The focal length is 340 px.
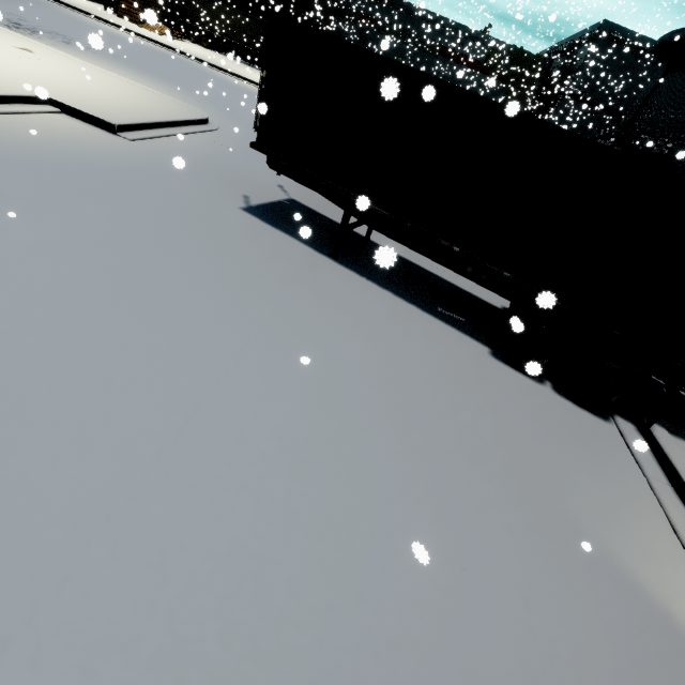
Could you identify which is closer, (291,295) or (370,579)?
(370,579)

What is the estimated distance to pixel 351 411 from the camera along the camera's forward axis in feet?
14.7

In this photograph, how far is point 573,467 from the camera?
16.4 feet

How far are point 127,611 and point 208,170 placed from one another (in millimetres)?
9903

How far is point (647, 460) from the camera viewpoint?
557 cm

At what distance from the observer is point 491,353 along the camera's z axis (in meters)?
6.75

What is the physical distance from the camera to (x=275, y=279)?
6309mm

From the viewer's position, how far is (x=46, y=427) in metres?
3.16

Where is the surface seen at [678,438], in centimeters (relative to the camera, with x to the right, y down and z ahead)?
(592, 169, 604)

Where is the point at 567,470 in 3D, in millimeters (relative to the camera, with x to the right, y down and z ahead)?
(3240, 1839, 4926)

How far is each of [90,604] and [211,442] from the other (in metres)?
1.46

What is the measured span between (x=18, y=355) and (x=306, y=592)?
3750mm

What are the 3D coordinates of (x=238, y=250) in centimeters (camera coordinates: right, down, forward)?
(-203, -178, 668)

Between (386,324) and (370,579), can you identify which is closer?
(370,579)

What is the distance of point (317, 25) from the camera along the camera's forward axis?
3653 centimetres

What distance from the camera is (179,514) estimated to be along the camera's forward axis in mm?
2973

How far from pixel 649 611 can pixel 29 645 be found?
5.55 metres

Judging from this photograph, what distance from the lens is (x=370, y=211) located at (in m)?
7.23

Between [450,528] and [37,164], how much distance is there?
958 cm

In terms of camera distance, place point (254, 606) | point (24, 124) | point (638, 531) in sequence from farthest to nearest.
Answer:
1. point (24, 124)
2. point (638, 531)
3. point (254, 606)

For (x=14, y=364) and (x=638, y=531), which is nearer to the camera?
(x=14, y=364)

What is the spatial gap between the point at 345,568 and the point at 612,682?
258 centimetres

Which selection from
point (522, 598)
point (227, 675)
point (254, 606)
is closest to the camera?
point (227, 675)
